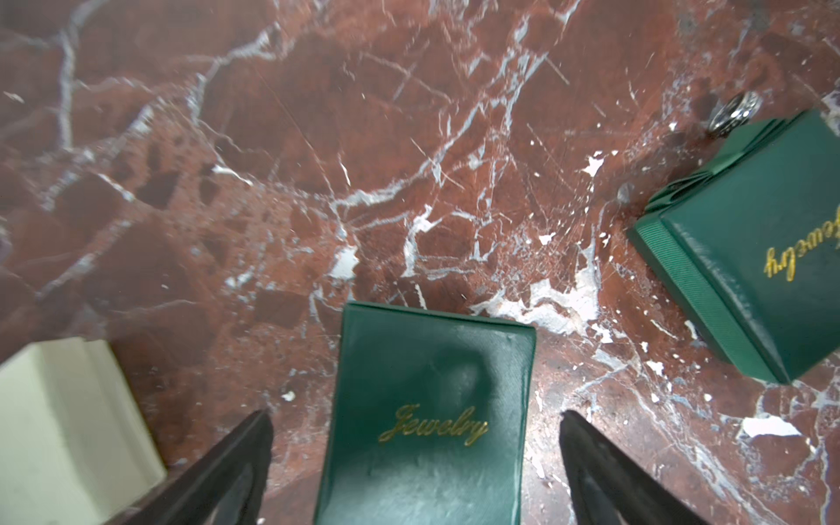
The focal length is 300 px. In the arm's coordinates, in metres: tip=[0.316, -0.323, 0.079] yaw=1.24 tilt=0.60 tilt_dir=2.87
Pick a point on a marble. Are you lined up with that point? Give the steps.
Marble: at (260, 161)
Going straight down, the gripper lands at: (421, 401)
Error right in the image ≈ -0.102 m
Error up in the image ≈ 0.121 m
Image right, in the arm's axes = (cos(yaw), sin(yaw)) = (cos(1.24), sin(1.24)) = (0.325, 0.946)
Image up, in the arm's axes = (-sin(yaw), cos(yaw)) = (-0.946, 0.325)
Move = error right × image right + error up × image up = -0.102 × (0.325, 0.946) + 0.121 × (-0.946, 0.325) = (-0.148, -0.057) m
New position = tip + move = (0.316, -0.323) + (-0.148, -0.057) = (0.168, -0.380) m
Length of the move = √((-0.148)² + (-0.057)²) = 0.159 m
Lined up (within 0.02 m)? 0.159 ≥ 0.02, so no
